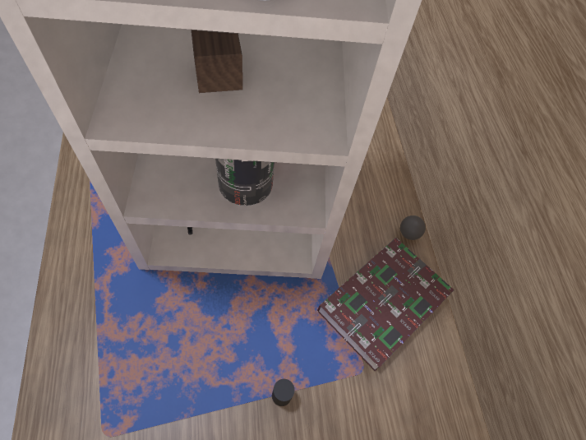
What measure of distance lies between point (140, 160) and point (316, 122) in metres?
0.28

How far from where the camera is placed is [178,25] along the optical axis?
1.059 feet

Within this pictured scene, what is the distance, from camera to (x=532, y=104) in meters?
0.72

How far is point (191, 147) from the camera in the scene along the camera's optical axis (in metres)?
0.44

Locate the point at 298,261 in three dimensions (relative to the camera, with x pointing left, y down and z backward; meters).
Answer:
(-0.009, 0.067, -0.718)

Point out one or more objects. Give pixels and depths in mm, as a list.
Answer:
- cylinder (283,392): 581 mm
- book (385,303): 683 mm
- ball (412,227): 745 mm
- block (217,61): 443 mm

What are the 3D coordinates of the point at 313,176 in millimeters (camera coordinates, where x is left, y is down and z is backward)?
(-29, -61, -620)

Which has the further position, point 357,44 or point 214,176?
point 214,176

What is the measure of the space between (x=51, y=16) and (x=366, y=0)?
0.754 ft

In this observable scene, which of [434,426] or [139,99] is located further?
[434,426]

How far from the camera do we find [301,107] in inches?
18.81

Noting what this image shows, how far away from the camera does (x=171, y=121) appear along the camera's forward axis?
1.486 ft

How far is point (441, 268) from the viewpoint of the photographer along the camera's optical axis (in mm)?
1066

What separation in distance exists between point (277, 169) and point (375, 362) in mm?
312

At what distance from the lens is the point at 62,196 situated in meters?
0.76

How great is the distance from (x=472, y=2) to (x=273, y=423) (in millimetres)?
846

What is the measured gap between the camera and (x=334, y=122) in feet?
1.54
